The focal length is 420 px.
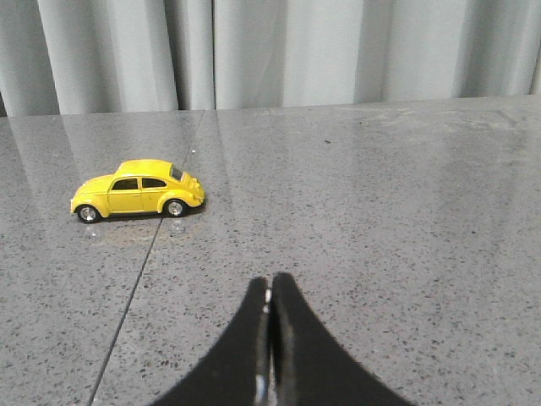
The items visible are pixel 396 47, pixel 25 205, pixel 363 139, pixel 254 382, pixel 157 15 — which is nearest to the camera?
pixel 254 382

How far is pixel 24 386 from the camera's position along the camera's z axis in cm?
19.6

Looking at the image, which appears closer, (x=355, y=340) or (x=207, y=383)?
(x=207, y=383)

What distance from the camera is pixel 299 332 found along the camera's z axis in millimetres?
83

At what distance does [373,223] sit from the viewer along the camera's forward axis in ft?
1.063

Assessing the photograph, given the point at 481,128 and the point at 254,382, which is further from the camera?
the point at 481,128

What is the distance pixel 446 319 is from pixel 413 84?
549 mm

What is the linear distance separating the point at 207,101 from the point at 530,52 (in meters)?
0.519

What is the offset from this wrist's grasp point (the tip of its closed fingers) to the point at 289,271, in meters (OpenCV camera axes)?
(0.011, 0.019, 0.154)

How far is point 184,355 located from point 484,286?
0.586 feet

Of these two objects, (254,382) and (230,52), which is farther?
(230,52)

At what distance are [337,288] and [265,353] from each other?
0.603ft

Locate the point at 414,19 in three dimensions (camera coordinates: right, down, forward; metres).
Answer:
(0.228, -0.270, 0.652)

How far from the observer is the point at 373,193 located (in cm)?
37.3

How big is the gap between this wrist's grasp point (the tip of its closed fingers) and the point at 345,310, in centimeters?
13.0

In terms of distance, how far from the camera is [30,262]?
290 millimetres

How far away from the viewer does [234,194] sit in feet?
1.259

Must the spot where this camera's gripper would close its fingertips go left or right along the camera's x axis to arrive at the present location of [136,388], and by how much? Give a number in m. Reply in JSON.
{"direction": "left", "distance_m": 0.063}

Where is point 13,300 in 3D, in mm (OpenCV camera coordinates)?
(-153, 65, 253)

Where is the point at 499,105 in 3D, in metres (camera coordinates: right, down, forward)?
(0.356, -0.135, 0.646)

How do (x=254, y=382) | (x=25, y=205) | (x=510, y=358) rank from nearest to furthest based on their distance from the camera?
(x=254, y=382) → (x=510, y=358) → (x=25, y=205)

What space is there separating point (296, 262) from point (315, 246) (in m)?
0.024

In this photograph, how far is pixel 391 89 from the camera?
2.310ft

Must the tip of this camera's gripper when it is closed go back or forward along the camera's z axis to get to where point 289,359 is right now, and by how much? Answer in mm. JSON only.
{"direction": "back", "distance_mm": 42}

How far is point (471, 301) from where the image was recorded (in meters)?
0.239

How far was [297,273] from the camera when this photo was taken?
26.8cm

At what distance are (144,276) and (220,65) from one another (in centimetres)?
45.9
